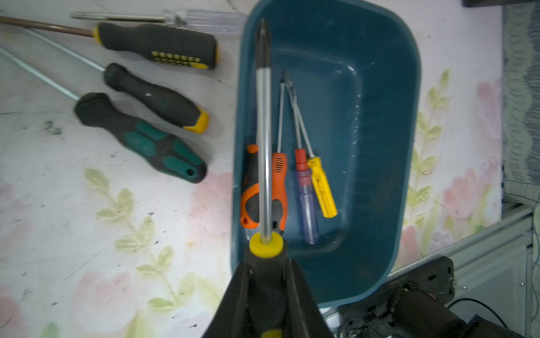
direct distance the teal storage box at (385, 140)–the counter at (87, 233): 319 millimeters.
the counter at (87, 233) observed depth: 177 millimeters.
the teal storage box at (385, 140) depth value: 217 millimeters.
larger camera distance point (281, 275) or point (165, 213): Point (165, 213).
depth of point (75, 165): 169 millimeters.
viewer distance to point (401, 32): 157 millimeters.
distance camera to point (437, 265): 283 millimeters.
